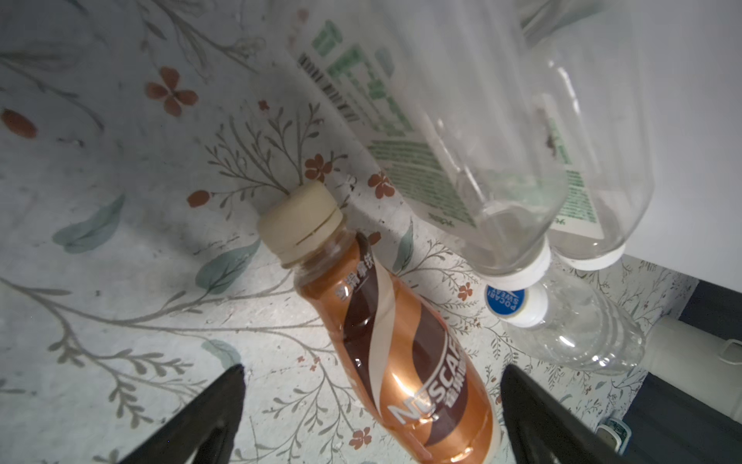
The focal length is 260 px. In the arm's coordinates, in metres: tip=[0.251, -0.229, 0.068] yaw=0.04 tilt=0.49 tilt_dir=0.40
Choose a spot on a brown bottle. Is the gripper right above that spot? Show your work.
Brown bottle: pixel (395, 345)
Going straight down, the gripper lands at: (353, 356)
Offset right in the image ≈ 0.016 m
Offset up in the image ≈ 0.003 m
Image right, in the arm's axes = (cos(yaw), sin(yaw)) = (cos(0.04), sin(0.04)) = (0.999, 0.040)
Image up, in the arm's axes = (-sin(yaw), cos(yaw)) = (-0.040, 0.999)
Move = offset right · image right + offset up · image up = 0.016 · (0.999, 0.040) + 0.003 · (-0.040, 0.999) = (0.016, 0.004) m
New position = tip + move = (0.251, -0.229) + (0.016, 0.004) = (0.267, -0.225) m
Length of the move = √(0.016² + 0.004²) = 0.016 m
Lined up (within 0.02 m)? 0.016 < 0.02, so yes
